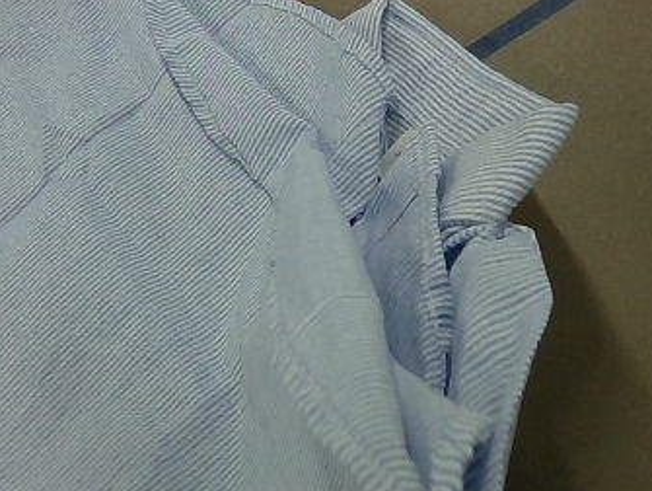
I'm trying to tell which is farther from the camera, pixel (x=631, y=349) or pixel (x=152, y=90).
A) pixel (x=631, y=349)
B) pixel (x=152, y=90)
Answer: B
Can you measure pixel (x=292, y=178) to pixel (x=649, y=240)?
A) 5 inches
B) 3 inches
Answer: A
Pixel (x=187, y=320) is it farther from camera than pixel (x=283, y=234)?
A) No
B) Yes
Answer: B
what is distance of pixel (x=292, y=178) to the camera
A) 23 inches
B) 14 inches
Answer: B
